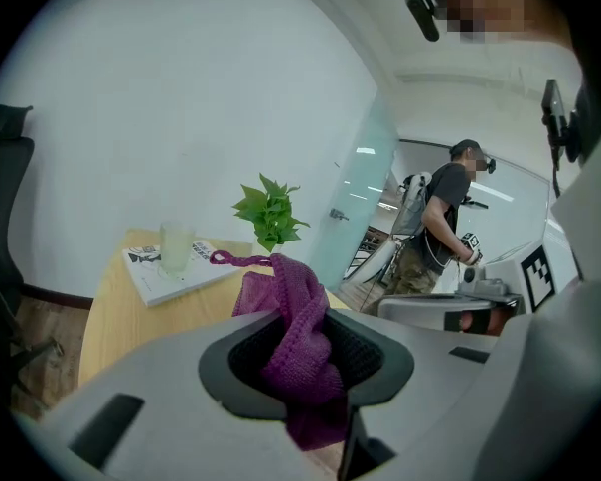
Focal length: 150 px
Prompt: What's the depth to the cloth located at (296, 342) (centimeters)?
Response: Maybe 7.3 centimeters.

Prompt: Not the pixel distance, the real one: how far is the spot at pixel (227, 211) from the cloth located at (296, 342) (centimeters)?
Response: Just about 86.8 centimeters.

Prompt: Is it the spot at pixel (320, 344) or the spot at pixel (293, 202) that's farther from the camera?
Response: Probably the spot at pixel (293, 202).

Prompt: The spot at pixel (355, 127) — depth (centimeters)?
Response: The spot at pixel (355, 127) sits about 110.0 centimeters away.

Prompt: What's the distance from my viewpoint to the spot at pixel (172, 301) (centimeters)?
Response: The spot at pixel (172, 301) sits about 22.2 centimeters away.

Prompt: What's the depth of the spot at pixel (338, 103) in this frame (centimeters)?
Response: 90.2 centimeters, roughly.

